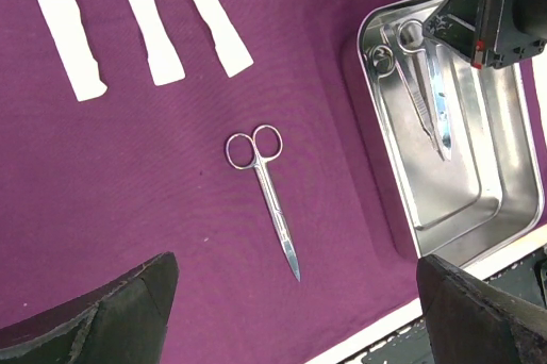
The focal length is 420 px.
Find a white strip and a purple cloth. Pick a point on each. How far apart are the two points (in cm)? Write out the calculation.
White strip: at (59, 6), depth ≈ 27.7 cm
Purple cloth: at (70, 191), depth ≈ 29.5 cm
Difference in the image plane ≈ 12.3 cm
Depth difference = 29.5 - 27.7 = 1.8 cm
Distance = sqrt(difference in the image plane^2 + depth difference^2) = sqrt(12.3^2 + 1.8^2) = 12.4 cm
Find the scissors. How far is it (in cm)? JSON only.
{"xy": [260, 161], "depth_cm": 34.4}
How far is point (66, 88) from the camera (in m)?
0.29
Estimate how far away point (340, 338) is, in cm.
39.6
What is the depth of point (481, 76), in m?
0.41
